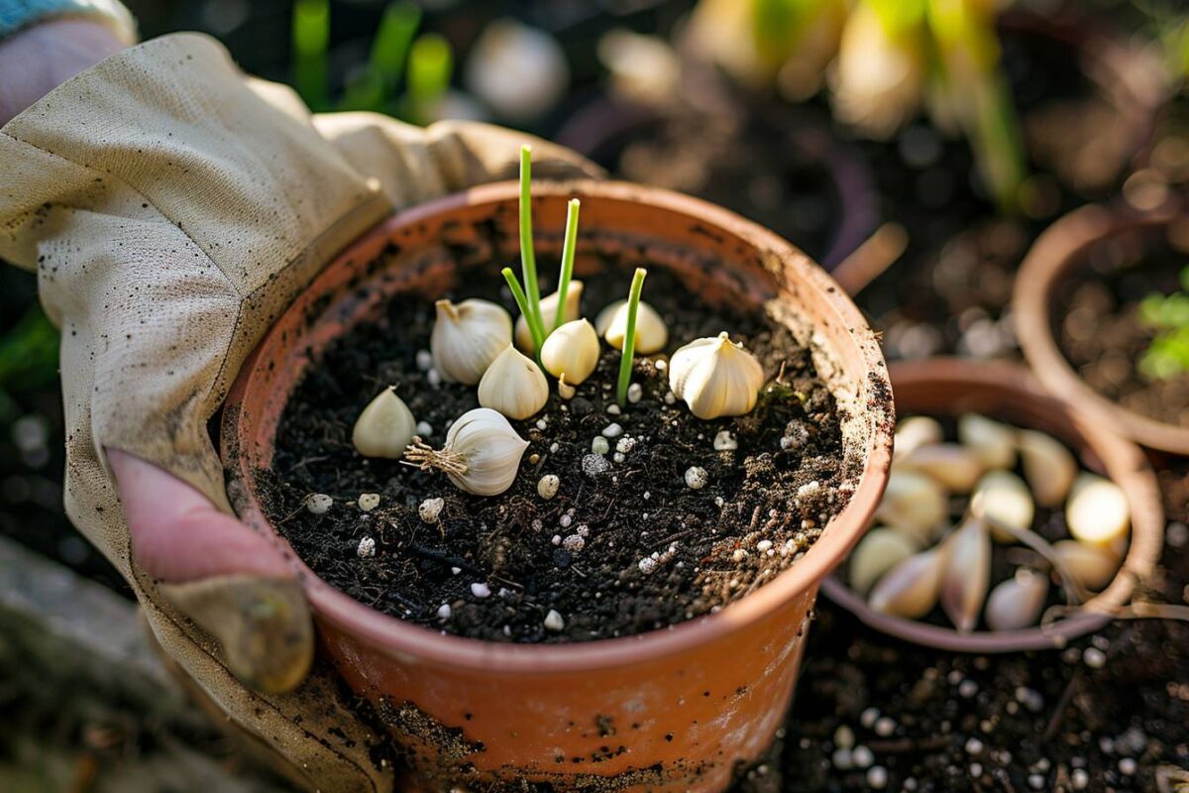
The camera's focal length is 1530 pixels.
- What is the length of the green sprout at pixel (629,337) at its widest or tallest, whichever is longer, in metres? Answer in JSON.
- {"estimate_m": 0.036}
- How much is the width of the shallow terracotta dish at pixel (1062,424), in metres? Answer in JSON.
- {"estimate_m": 0.117}
- How far from the shallow terracotta dish at pixel (1062,424) is the pot rim at pixel (617,645), in metres? Answer in JSON.
- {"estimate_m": 0.240}
- teleop here, will the pot rim at pixel (617,645) fit between the pads at 0.07m open? Answer in JSON.
- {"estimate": false}
